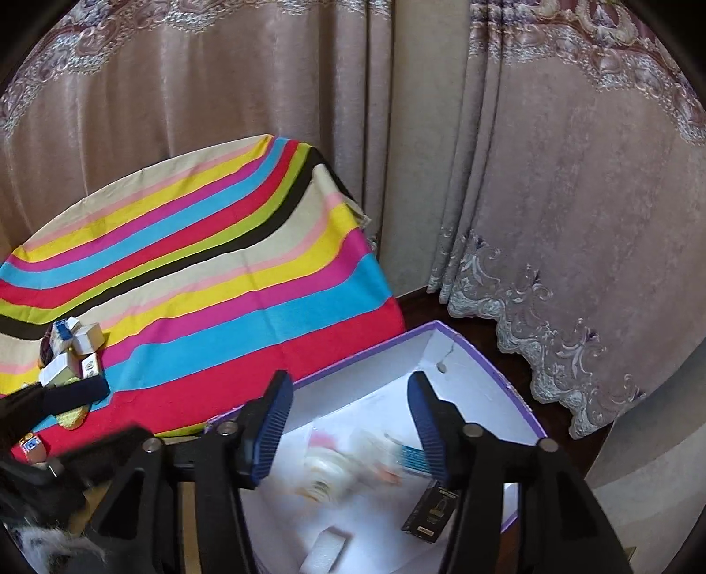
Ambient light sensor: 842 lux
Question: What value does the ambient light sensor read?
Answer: 842 lux

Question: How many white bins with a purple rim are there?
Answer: There is one white bin with a purple rim.

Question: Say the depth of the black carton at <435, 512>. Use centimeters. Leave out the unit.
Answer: 22.8

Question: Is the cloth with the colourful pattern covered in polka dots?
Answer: No, the cloth has stripes.

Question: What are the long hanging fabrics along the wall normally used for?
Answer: Covering windows and blocking light

